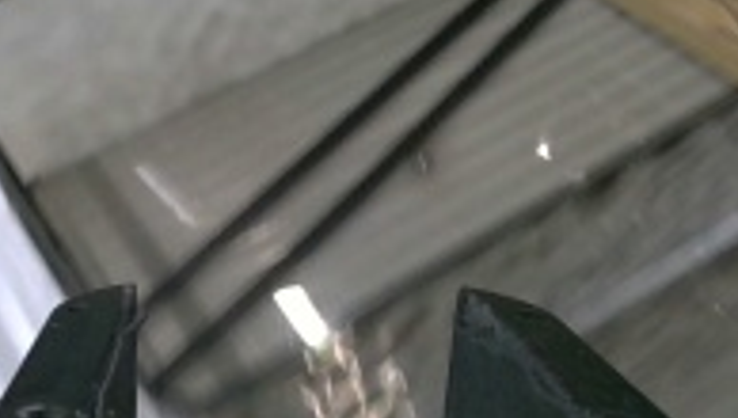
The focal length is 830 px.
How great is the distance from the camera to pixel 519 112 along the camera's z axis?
31.7 cm

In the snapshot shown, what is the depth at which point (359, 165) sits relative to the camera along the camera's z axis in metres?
0.30

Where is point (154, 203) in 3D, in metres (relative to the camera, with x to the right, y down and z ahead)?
(-0.076, -0.002, 0.285)

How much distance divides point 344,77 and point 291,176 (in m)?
0.05

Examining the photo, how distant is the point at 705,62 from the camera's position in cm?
33.5

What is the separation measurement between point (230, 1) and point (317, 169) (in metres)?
0.07

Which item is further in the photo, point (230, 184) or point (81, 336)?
point (230, 184)

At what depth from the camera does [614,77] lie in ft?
1.08

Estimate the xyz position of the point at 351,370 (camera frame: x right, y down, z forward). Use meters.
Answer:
(-0.004, 0.034, 0.176)

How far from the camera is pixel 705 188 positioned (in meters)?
0.24

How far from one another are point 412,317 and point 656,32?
0.699 ft

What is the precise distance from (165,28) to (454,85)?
109 millimetres

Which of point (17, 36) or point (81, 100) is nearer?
point (17, 36)

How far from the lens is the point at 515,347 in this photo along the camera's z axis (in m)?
0.09

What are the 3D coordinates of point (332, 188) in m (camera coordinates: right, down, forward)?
(-0.014, -0.007, 0.291)

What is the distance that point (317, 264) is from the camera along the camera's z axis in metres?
0.27

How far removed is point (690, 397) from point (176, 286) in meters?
0.15

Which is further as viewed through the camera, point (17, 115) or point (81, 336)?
point (17, 115)

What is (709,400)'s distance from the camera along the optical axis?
246 millimetres

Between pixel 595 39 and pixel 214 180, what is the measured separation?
0.512 ft

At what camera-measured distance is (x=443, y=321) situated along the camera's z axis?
187 mm

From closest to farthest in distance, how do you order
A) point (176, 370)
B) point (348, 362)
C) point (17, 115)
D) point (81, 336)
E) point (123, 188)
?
point (81, 336) < point (348, 362) < point (176, 370) < point (17, 115) < point (123, 188)

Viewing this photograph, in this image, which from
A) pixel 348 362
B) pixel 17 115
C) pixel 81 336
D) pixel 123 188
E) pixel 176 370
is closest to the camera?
pixel 81 336
